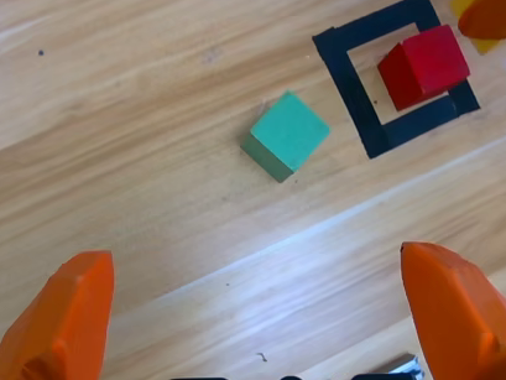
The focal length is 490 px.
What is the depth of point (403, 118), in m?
0.371
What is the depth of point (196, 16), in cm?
35.9
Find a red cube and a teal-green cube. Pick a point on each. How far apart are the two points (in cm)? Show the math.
Red cube: at (426, 66), depth ≈ 33.3 cm
Teal-green cube: at (288, 131), depth ≈ 31.8 cm
Offset in the image plane ≈ 10.8 cm
Depth offset = 33.3 - 31.8 = 1.5 cm
Distance = √(offset in the image plane² + depth offset²) = √(10.8² + 1.5²) = 10.9 cm
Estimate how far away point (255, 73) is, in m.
0.360
